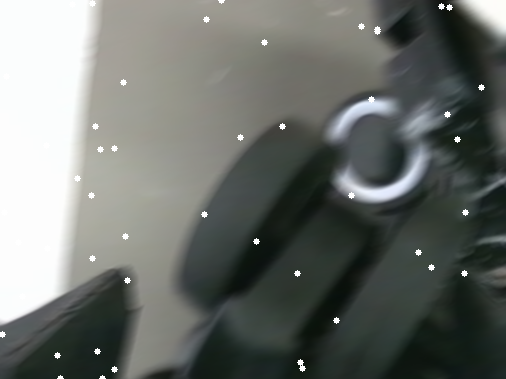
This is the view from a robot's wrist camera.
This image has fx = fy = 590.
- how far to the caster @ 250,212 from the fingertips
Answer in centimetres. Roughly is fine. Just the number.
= 2
